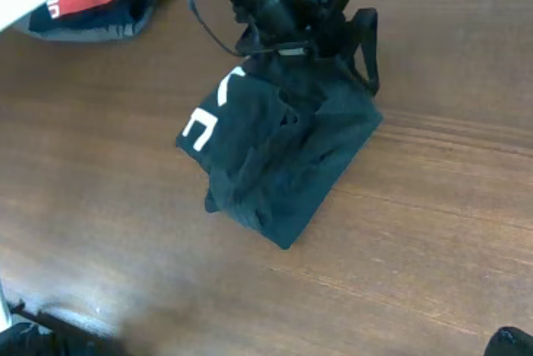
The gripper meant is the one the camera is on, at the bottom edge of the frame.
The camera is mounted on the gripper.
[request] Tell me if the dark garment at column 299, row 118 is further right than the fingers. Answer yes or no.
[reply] Yes
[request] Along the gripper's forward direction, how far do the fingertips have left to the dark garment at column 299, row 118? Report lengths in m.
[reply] About 0.414 m, forward only.
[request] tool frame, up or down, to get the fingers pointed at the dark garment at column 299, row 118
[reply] The gripper should go down.
